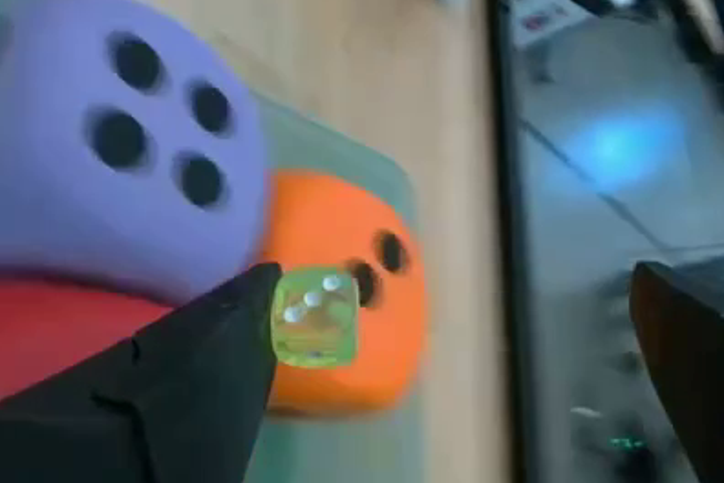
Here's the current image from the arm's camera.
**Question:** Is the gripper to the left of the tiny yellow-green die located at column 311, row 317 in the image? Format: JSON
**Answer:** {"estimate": false}

